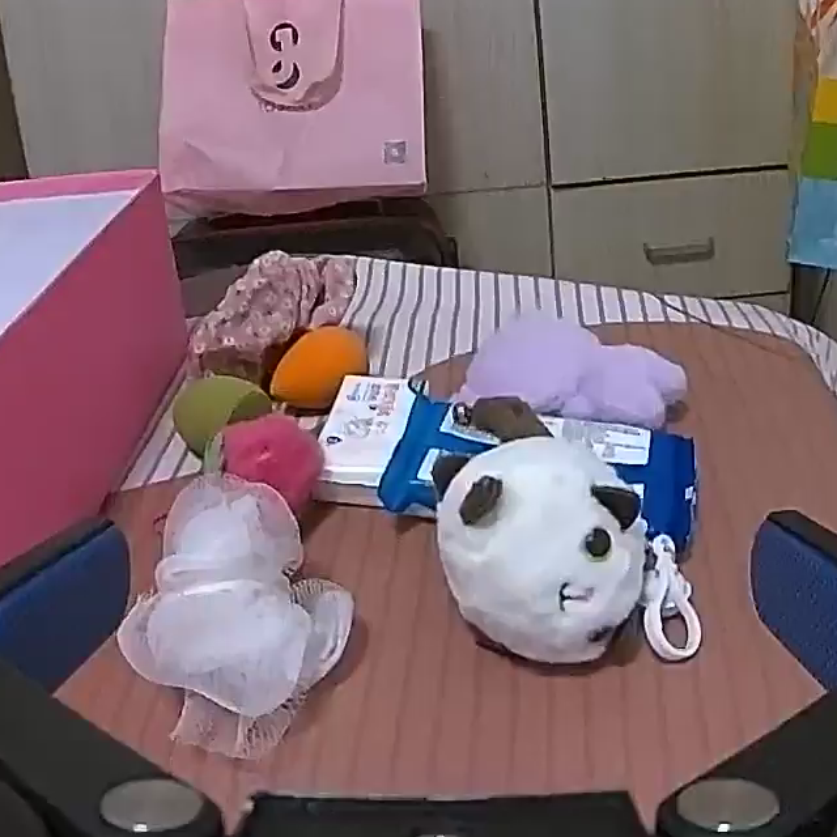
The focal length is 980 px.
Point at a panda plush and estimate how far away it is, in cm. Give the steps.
Position in the image: (543, 539)
Endpoints: (472, 626), (594, 454)
Size in pixels = √((594 − 472)² + (626 − 454)²) = 211 px
Actual size ≈ 7.0 cm
Distance = focal length × actual size / size in pixels = 980 × 7.0 / 211 = 32.5 cm
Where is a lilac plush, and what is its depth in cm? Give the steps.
Position in the image: (551, 362)
Endpoints: (475, 355), (686, 386)
Size in pixels = √((686 − 475)² + (386 − 355)²) = 213 px
Actual size ≈ 10.2 cm
Distance = focal length × actual size / size in pixels = 980 × 10.2 / 213 = 46.9 cm
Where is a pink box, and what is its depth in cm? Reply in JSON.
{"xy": [28, 309], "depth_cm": 36.2}
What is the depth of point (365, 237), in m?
1.11
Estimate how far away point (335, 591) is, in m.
0.33
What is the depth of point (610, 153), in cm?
125.5
